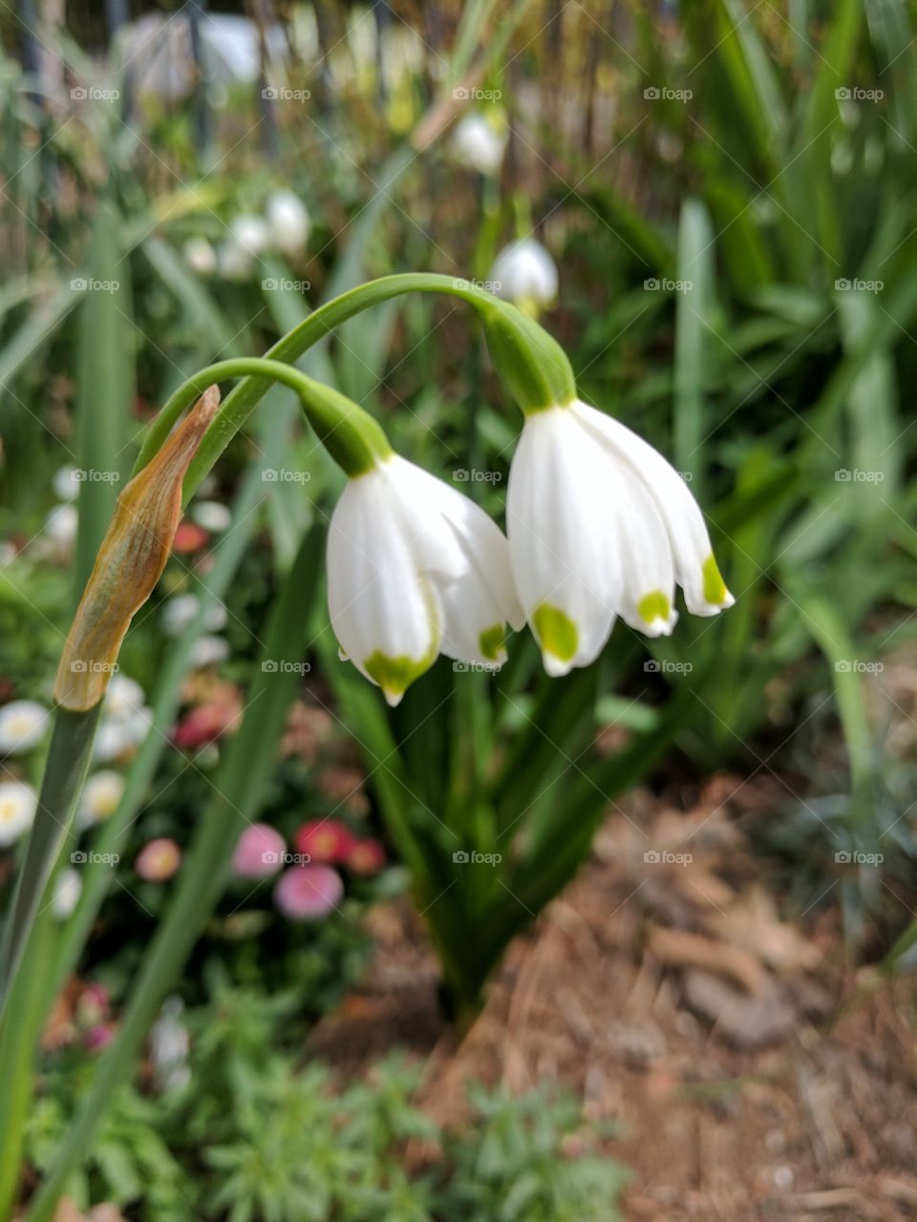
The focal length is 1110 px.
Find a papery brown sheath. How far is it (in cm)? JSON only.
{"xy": [130, 562], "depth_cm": 9.8}
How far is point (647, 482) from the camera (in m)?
0.101
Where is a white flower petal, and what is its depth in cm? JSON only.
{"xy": [563, 539], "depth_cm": 9.8}
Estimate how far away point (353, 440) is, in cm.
9.7
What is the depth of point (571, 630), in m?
0.098
